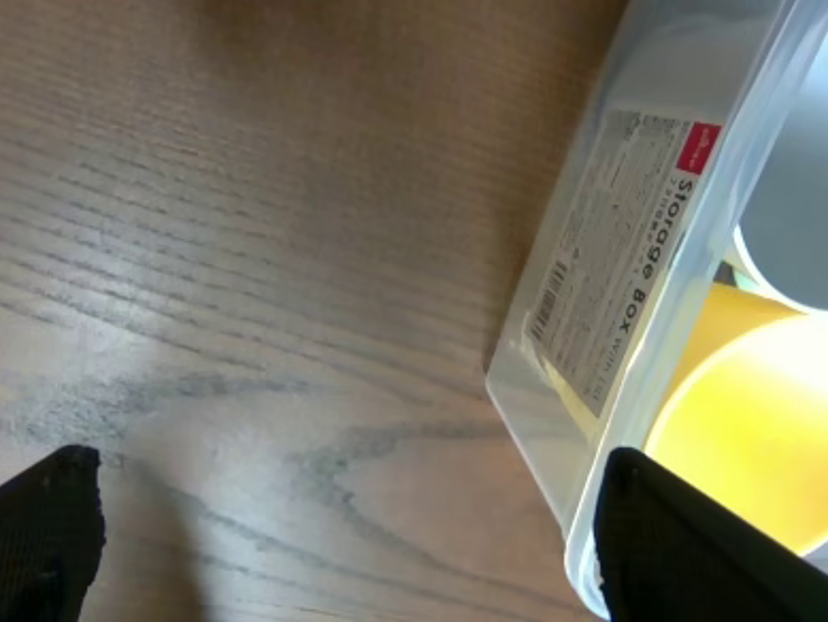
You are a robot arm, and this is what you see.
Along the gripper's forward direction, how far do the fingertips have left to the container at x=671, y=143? Roughly 0.100 m ahead of the tips.
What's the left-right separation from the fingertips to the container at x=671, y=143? Approximately 0.086 m right.
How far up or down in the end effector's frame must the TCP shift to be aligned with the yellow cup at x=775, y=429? You'd move 0.068 m down.
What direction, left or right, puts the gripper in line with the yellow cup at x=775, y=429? My answer: right.
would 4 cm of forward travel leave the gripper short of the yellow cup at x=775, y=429 yes
